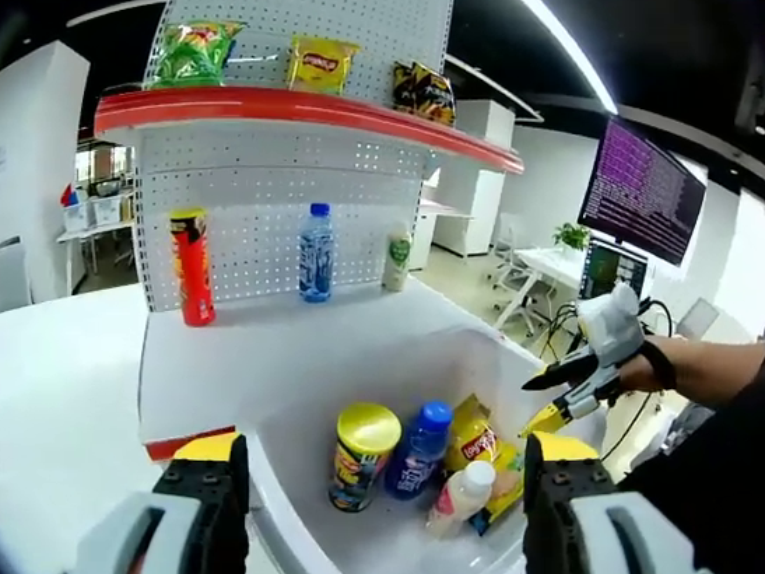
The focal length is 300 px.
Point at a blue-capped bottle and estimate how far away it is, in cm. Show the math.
Pixel: (315, 244)
Opposite edges: (316, 203), (316, 301)
Apparent size = 301 − 203 = 98 px
True size ≈ 20.4 cm
Distance from the camera = focal length × true size / apparent size = 300 × 20.4 / 98 = 62.4 cm
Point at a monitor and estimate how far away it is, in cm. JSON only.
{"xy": [610, 263], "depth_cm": 79.8}
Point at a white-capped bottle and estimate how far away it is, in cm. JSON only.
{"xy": [465, 494], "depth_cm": 28.6}
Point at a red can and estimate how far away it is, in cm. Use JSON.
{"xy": [188, 223], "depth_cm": 38.9}
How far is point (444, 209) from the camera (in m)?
3.773
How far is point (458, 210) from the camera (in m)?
4.023
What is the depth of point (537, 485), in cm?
6.9
